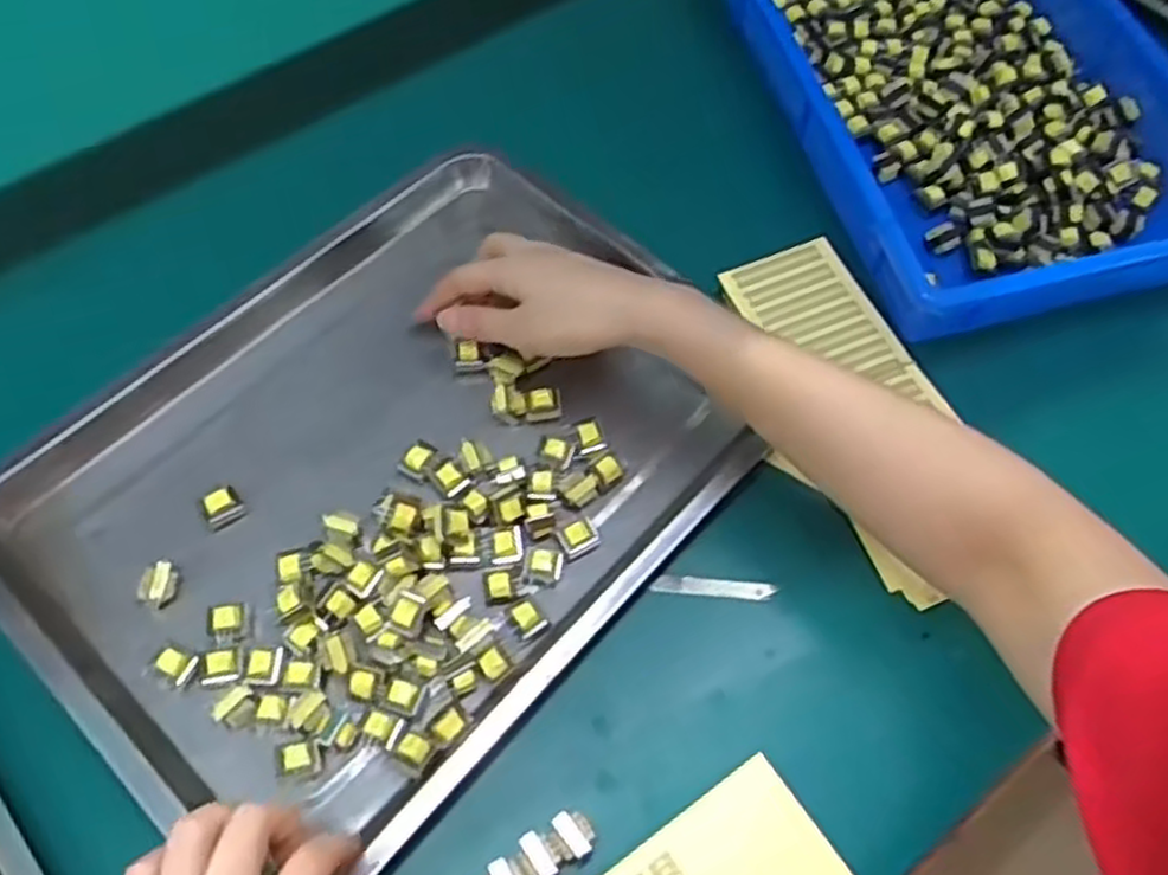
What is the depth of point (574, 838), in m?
0.414
